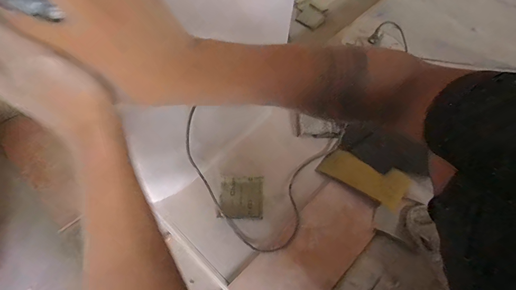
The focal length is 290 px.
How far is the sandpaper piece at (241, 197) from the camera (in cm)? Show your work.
Endpoints: (219, 197), (263, 197)
Physical span ≈ 11.3 cm
Span in the image = 263 − 219 = 44 px
Depth = focal length × physical span / span in the image = 290 × 11.3 / 44 = 74.5 cm
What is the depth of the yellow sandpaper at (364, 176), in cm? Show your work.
Endpoints: (327, 155), (404, 195)
Physical span ≈ 23.6 cm
Span in the image = √((404 − 327)² + (195 − 155)²) = 87 px
Depth = focal length × physical span / span in the image = 290 × 23.6 / 87 = 78.7 cm
